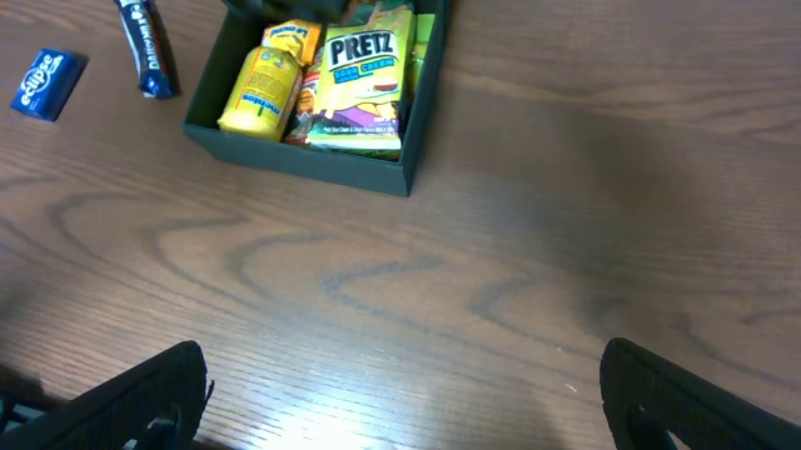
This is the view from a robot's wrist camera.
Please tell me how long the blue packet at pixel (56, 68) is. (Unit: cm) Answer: 7.9 cm
